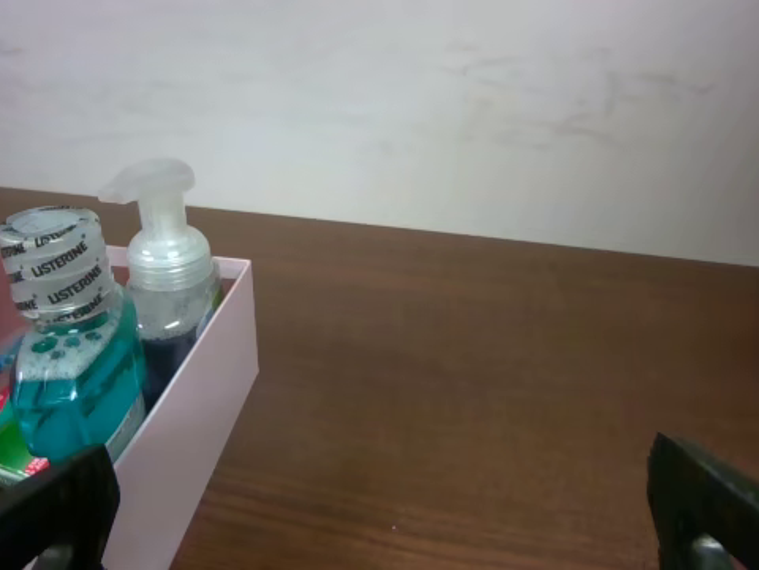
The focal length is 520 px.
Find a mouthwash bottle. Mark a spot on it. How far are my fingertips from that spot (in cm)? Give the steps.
Where the fingertips would meet: at (361, 471), depth ≈ 9.5 cm
Mouthwash bottle: at (79, 361), depth ≈ 17.2 cm
Ahead = object depth - fingertip depth = 17.2 - 9.5 = 7.7 cm
Right of the fingertips ≈ -9.5 cm
Down from the fingertips ≈ -0.8 cm
Total distance = sqrt(ahead^2 + right^2 + down^2) = sqrt(7.7^2 + (-9.5)^2 + (-0.8)^2) = 12.3 cm
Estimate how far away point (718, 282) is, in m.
0.546
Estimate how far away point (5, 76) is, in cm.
60.3
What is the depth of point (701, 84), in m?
0.503
